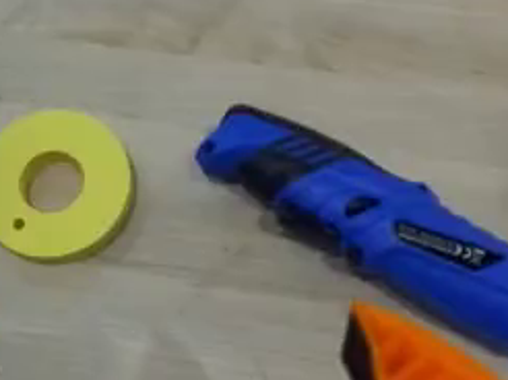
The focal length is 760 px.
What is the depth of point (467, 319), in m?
0.373
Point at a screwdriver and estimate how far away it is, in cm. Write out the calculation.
Position in the image: (393, 234)
Opposite edges: (388, 287), (440, 203)
Apparent size = √((440 − 388)² + (287 − 203)²) = 99 px
Real size ≈ 4.9 cm
Depth = focal length × real size ÷ apparent size = 760 × 4.9 ÷ 99 = 37.6 cm
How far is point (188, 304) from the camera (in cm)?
41.6
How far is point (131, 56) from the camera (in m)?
0.462
